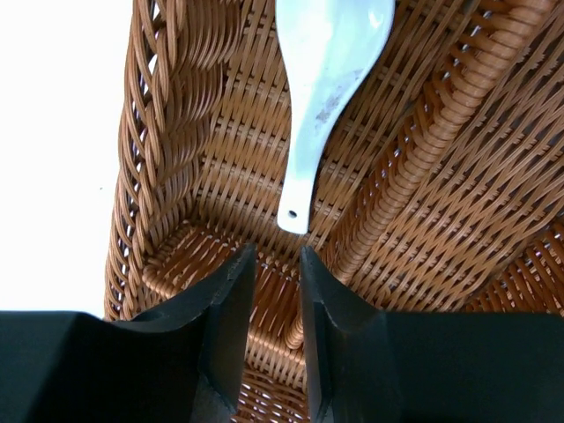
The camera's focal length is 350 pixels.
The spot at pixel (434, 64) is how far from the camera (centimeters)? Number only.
14

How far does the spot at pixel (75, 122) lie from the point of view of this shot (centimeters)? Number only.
22

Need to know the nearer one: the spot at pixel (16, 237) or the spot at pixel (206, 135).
spot at pixel (206, 135)

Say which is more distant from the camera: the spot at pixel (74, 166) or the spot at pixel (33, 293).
spot at pixel (33, 293)

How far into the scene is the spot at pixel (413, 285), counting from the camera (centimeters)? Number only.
20

